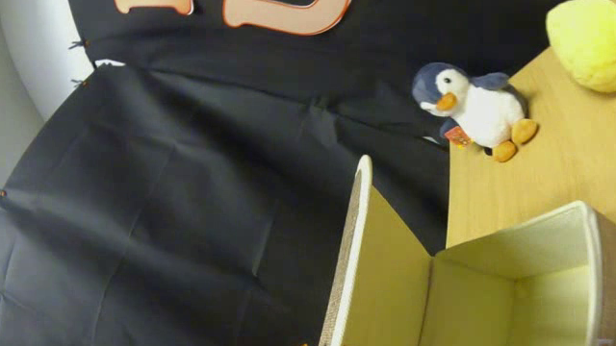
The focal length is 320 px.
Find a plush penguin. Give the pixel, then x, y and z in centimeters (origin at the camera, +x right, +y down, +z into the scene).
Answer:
[474, 107], at (28.8, -14.3, 49.2)

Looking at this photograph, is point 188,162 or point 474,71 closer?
point 474,71

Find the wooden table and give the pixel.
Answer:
(603, 158)

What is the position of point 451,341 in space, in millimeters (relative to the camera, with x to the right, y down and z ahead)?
(149, 194, 255)

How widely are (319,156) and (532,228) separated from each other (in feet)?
2.764

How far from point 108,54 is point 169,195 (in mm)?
927

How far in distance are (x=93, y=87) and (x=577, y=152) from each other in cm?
175.8

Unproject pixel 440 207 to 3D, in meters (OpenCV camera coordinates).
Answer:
(0.435, 0.119, 0.972)

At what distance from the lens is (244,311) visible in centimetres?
80.2

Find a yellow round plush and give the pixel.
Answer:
[598, 43]

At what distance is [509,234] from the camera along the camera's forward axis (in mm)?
244

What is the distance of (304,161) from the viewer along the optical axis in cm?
104.9

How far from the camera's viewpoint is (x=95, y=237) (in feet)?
2.881

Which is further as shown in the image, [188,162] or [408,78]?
[188,162]

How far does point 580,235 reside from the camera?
202 mm

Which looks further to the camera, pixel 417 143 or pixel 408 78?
pixel 417 143

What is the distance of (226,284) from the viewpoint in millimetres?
841

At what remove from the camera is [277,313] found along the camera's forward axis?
807mm

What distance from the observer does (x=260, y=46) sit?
3.046ft

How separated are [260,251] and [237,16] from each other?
0.811 meters
